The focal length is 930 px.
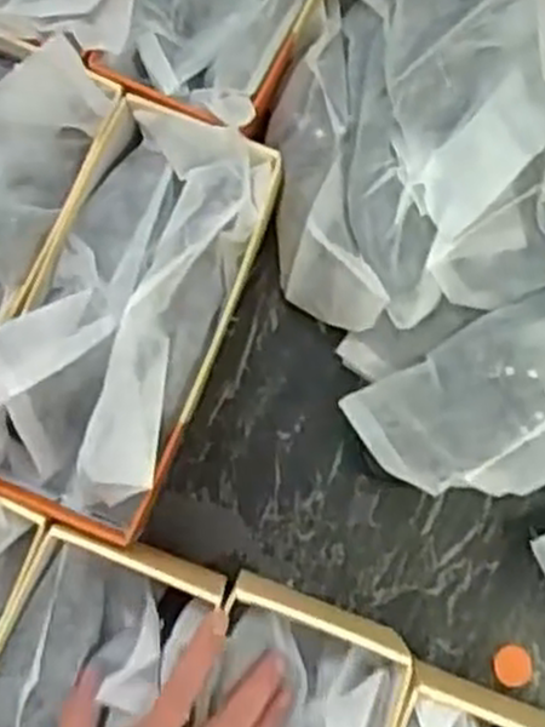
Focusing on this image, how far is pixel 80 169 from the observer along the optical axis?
628mm

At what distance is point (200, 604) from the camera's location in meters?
0.624

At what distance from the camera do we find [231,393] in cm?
71.5

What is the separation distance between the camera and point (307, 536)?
70.3cm

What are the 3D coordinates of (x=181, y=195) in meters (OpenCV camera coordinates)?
(-0.062, -0.115, 0.625)

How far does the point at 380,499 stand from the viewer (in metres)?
0.707

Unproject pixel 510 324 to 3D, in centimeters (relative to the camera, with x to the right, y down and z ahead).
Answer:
(16.7, -2.9, 65.6)

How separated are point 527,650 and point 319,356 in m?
0.255

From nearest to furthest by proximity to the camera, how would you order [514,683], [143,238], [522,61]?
[522,61]
[143,238]
[514,683]

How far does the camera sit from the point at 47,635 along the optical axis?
618 mm

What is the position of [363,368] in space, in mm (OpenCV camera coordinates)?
(66, 2, 678)

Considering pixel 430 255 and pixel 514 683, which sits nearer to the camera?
pixel 430 255

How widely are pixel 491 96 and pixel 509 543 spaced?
12.85 inches

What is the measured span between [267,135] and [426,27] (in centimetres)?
13.9

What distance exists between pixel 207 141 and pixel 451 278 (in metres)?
0.195

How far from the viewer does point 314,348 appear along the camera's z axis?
0.707 meters

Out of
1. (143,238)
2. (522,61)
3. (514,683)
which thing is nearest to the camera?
(522,61)

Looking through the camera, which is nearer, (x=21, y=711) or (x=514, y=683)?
(x=21, y=711)

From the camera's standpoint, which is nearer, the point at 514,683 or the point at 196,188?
the point at 196,188

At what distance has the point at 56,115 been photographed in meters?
0.627

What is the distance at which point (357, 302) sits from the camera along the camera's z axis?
25.18 inches

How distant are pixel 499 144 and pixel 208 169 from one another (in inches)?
7.59

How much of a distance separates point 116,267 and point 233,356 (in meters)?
0.133
